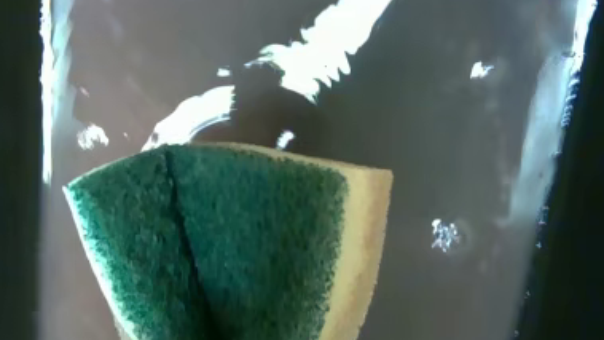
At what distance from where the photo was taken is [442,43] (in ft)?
0.581

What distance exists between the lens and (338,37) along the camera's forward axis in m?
0.175

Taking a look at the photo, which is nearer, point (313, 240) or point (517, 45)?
point (313, 240)

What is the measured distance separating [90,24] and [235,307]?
12.8 centimetres

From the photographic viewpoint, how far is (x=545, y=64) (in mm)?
179

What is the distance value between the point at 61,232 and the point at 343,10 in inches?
4.89

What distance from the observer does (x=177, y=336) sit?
8.2 cm

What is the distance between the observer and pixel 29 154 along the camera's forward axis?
16.5cm

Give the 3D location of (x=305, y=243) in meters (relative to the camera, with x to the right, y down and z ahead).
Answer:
(0.000, 0.012, 0.088)

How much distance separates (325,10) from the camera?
0.174 metres

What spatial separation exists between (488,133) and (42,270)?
16.3 centimetres

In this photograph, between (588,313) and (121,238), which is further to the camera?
(588,313)

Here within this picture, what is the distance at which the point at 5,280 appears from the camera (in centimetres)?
15.7

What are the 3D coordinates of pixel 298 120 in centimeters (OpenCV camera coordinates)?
(-0.2, -1.6, 17.8)

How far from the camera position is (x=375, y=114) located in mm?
179

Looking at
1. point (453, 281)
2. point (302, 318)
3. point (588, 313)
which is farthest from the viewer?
point (453, 281)

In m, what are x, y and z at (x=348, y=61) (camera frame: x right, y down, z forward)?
(0.014, -0.035, 0.176)

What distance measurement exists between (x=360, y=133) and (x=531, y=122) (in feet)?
0.178

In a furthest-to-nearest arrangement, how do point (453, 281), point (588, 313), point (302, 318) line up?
point (453, 281) > point (588, 313) > point (302, 318)

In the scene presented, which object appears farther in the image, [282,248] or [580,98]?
[580,98]

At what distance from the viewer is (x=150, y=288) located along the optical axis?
84mm

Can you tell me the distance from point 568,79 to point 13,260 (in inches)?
7.49

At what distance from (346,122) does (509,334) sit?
9.5cm
